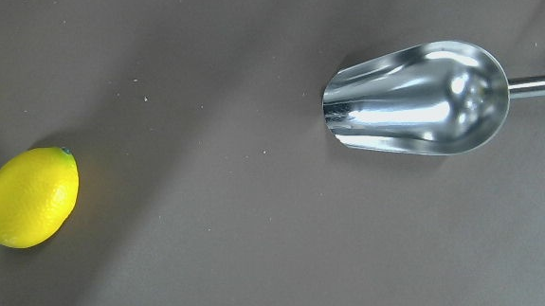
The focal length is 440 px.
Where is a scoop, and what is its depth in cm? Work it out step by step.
Pixel: (434, 98)
Endpoints: (433, 42), (433, 154)
Size in pixels = 154 − 42 = 112 px
Real size ≈ 9.8 cm
Depth = focal length × real size / size in pixels = 440 × 9.8 / 112 = 38.5 cm
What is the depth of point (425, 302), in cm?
40.5
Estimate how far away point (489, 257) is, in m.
0.407
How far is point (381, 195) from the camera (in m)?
0.404
